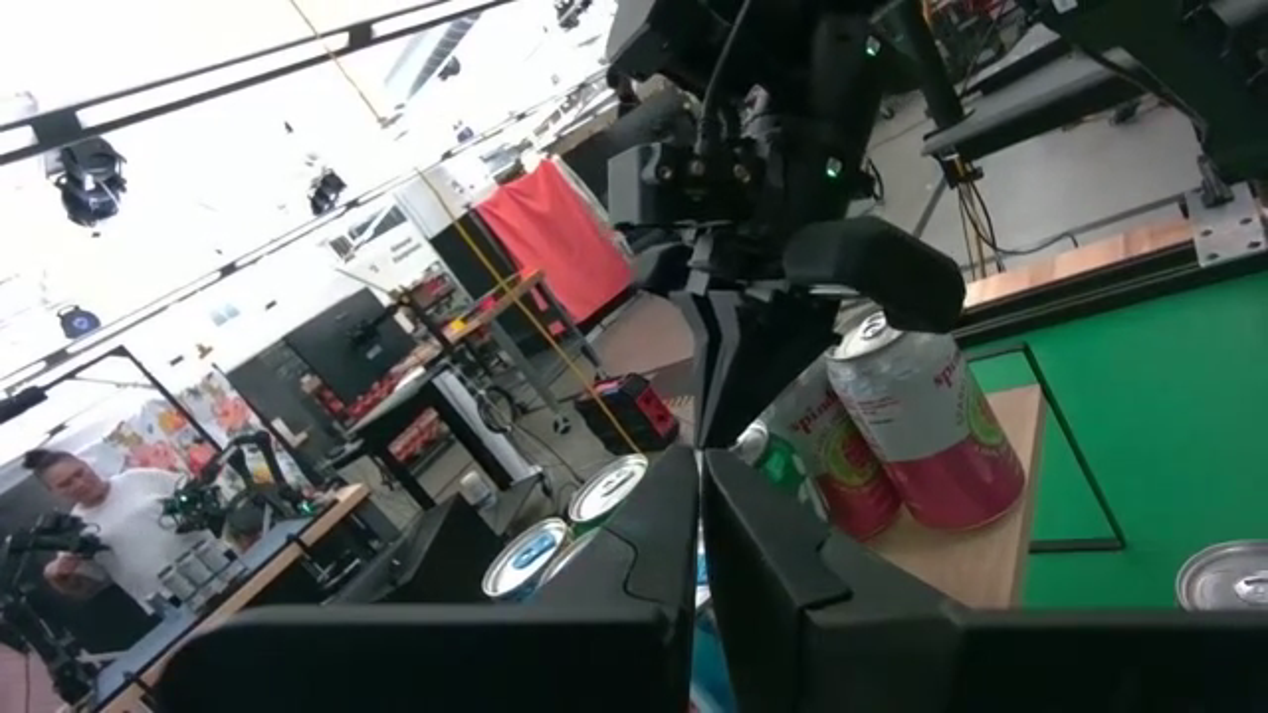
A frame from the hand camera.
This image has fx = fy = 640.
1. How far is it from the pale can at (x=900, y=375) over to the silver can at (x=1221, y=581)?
158 millimetres.
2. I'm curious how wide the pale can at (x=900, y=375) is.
61 millimetres.
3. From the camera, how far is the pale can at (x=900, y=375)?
304 millimetres.
